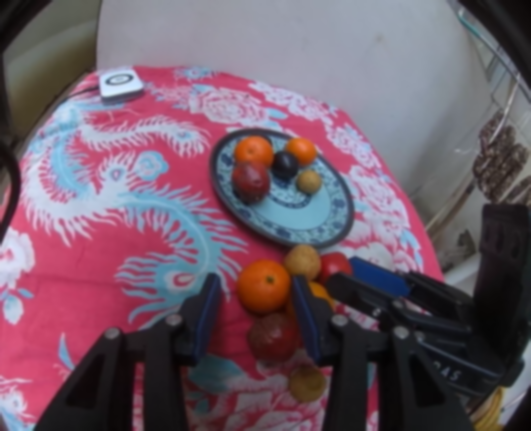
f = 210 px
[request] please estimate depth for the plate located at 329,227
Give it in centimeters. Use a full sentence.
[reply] The plate located at 329,227 appears at a camera distance of 18.7cm.
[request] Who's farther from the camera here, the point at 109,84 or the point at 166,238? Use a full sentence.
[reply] Of the pair the point at 109,84 and the point at 166,238, the one farther out is the point at 109,84.
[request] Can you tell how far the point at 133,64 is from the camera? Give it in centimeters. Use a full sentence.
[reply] In this image, the depth of the point at 133,64 is roughly 24.4cm.
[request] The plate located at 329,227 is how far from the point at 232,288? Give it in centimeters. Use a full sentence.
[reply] From the point at 232,288 to the plate located at 329,227 it is 10.4cm.
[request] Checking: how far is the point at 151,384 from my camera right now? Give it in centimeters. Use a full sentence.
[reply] Looking through the camera, the point at 151,384 is about 4.0cm away.
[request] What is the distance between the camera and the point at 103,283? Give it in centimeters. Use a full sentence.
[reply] The distance from the camera to the point at 103,283 is 9.7cm.
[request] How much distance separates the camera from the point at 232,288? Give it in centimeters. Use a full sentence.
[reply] The range from the camera to the point at 232,288 is 13.1cm.
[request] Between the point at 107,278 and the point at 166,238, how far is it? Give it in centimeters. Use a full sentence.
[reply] The distance from the point at 166,238 to the point at 107,278 is 5.0cm.
